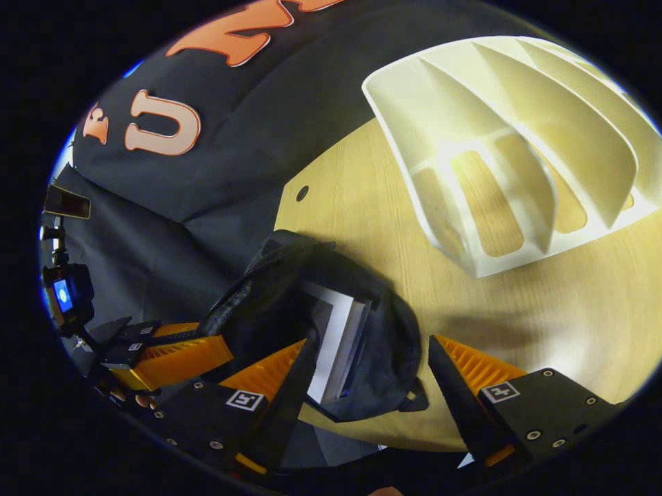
**Question:** Straight-line distance, the white bookshelf near column 526, row 158 to the point at column 498, row 114? (Unit: cm)
**Answer:** 8.5 centimeters

**Question:** Could you check which is nearer to the camera, the schoolbag near column 395, row 337 or the point at column 510, row 240?
**Answer:** the point at column 510, row 240

**Question:** What depth does the camera see the white bookshelf near column 526, row 158 at? (Unit: cm)
**Answer:** 16.7 centimeters

**Question:** depth of the point at column 521, row 116
(Unit: cm)
**Answer:** 16.3 centimeters

**Question:** Say the depth of the point at column 327, row 234. (Unit: cm)
**Answer:** 42.9 centimeters

